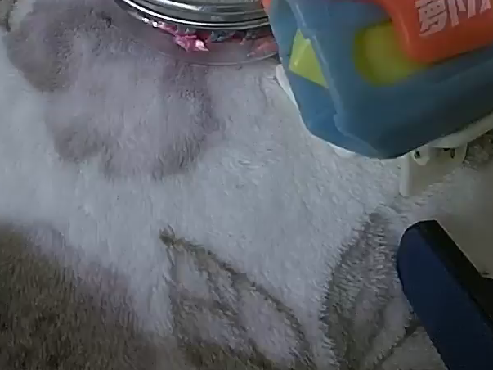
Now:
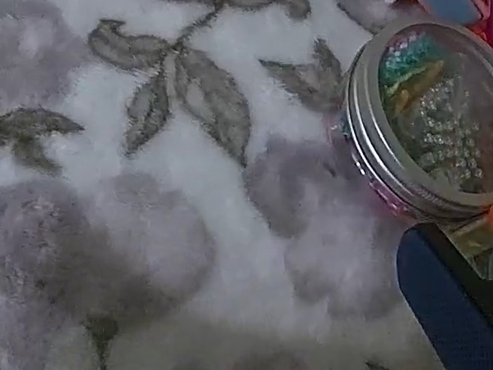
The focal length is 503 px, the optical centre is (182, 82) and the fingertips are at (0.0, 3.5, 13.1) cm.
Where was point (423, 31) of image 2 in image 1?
out of view
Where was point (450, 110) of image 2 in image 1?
out of view
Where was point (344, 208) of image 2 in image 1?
[122, 53]
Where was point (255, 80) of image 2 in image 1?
out of view
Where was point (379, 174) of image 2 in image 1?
out of view
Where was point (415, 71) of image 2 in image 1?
out of view
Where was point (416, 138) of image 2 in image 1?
out of view
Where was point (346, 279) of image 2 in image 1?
[124, 131]
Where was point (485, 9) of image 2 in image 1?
out of view
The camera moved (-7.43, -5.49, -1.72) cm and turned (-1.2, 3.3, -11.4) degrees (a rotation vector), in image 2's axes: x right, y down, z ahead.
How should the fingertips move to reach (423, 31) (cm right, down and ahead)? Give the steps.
Match in image 1: out of view, so can't triangulate
Depth by eye: about 15.3 cm
Right of the camera: about 8.0 cm
Down from the camera: about -1.7 cm
Offset = (right, down, depth) - fingertips = (8.0, -1.7, 15.3) - (0.0, 3.5, 13.1) = (8.0, -5.2, 2.2) cm
Between the fingers? no
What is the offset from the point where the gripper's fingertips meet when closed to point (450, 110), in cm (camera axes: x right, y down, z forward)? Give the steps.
Match in image 1: out of view, so can't triangulate
Depth by eye: about 14.4 cm
Right of the camera: about 8.5 cm
Down from the camera: about 0.9 cm
Offset = (right, down, depth) - fingertips = (8.5, 0.9, 14.4) - (0.0, 3.5, 13.1) = (8.5, -2.6, 1.3) cm
Between the fingers? no
